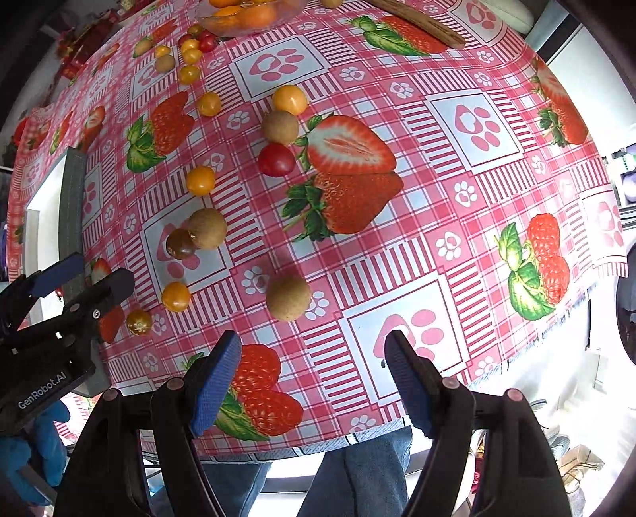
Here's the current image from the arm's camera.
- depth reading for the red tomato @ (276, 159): 14 centimeters
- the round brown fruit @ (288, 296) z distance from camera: 14 centimeters
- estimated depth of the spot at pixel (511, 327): 13 centimeters
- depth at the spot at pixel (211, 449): 16 centimeters
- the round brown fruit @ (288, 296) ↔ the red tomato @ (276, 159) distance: 8 centimeters
